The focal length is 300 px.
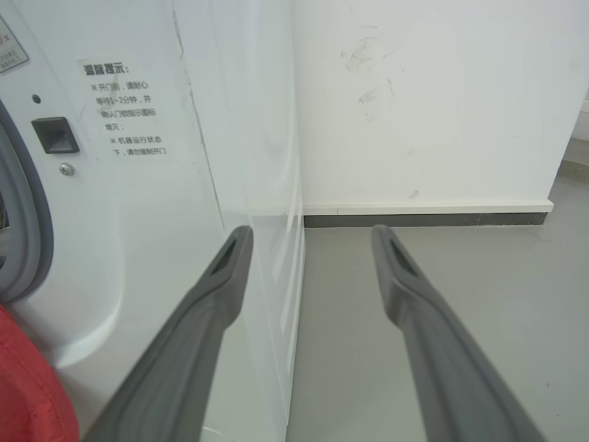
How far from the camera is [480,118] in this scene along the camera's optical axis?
0.70 meters

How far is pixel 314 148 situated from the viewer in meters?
0.79

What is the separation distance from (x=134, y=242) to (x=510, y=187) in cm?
90.8

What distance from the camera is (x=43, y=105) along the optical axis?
0.18 m

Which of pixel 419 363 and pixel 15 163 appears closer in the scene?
pixel 419 363

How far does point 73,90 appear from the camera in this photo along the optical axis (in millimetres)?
151

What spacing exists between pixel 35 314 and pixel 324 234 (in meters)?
0.69

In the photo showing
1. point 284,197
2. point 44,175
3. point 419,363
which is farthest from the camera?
point 284,197

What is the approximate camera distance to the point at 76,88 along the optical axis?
0.15 metres

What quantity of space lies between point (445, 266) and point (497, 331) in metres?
0.19

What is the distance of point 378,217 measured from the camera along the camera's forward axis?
867 mm

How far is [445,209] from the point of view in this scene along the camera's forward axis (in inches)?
32.25

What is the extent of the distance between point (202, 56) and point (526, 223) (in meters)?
0.99

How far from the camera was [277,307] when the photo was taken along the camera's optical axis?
39.3 centimetres

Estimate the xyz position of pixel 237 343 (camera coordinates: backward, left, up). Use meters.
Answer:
(-0.261, 0.049, -0.105)

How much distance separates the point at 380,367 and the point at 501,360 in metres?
0.22

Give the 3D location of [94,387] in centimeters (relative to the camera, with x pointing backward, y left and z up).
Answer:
(-33.3, 21.9, -18.3)

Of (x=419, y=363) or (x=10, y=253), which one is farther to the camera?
(x=10, y=253)

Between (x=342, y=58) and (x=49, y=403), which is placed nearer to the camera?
(x=49, y=403)

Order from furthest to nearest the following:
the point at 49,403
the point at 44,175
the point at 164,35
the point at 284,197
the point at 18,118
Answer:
the point at 284,197
the point at 49,403
the point at 44,175
the point at 18,118
the point at 164,35

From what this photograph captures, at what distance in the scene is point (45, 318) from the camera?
0.30 meters

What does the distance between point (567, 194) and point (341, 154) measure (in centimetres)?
81.7

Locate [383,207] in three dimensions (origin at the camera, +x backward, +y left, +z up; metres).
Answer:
(-0.847, -0.250, 0.040)
